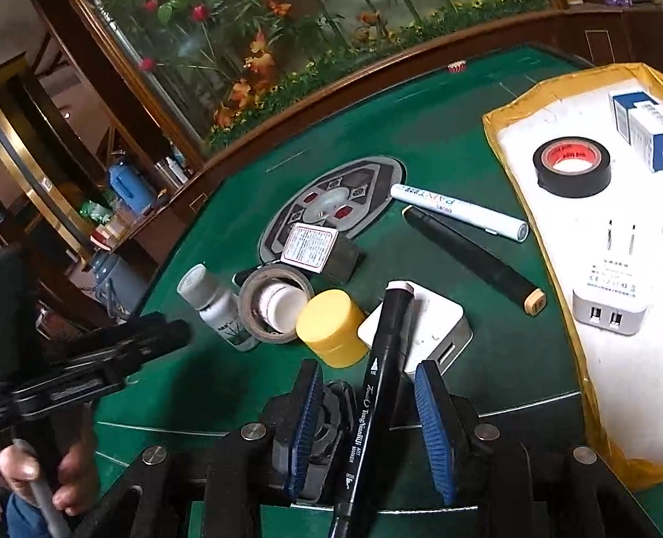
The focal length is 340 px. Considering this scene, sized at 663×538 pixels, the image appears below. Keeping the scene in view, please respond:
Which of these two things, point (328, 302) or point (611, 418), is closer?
point (611, 418)

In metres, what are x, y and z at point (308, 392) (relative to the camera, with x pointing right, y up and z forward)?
(-0.007, -0.037, 0.098)

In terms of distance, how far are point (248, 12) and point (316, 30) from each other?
308mm

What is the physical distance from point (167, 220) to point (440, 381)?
69.89 inches

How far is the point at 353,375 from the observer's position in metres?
0.200

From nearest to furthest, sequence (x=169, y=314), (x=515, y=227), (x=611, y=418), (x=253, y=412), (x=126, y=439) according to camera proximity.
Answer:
(x=611, y=418)
(x=515, y=227)
(x=253, y=412)
(x=126, y=439)
(x=169, y=314)

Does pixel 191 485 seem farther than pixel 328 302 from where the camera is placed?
No

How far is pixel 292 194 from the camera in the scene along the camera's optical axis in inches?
18.71

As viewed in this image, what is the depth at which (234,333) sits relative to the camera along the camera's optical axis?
25.8cm

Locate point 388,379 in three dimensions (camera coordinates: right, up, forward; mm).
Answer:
(26, -51, 148)

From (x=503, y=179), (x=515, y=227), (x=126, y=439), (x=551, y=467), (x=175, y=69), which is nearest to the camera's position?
(x=551, y=467)

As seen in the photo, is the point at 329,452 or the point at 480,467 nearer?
the point at 480,467

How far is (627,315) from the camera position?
4.05 inches

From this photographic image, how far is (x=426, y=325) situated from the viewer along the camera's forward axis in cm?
16.5

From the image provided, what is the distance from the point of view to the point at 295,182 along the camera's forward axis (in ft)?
1.669

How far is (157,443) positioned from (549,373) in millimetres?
325

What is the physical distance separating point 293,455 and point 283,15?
58.83 inches

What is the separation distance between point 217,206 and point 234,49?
985mm

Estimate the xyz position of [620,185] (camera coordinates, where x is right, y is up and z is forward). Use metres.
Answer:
(0.196, 0.063, 0.163)

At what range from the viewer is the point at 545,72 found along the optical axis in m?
0.366

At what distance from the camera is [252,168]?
756 mm

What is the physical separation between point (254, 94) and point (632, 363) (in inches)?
61.02

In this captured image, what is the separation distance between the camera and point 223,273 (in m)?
0.421
